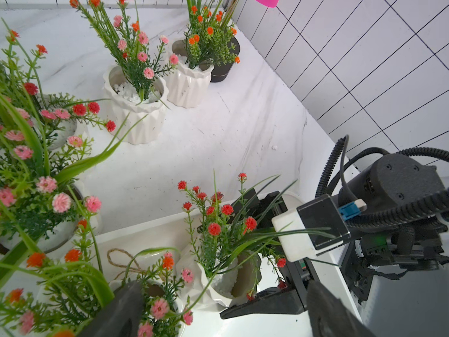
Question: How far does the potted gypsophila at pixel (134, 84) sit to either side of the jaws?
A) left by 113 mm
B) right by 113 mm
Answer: A)

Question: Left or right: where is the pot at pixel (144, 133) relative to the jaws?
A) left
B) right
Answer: A)

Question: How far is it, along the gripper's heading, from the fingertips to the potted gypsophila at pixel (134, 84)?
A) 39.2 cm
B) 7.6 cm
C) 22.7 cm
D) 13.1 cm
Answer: C)

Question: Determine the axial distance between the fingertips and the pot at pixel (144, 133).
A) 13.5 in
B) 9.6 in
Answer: B)

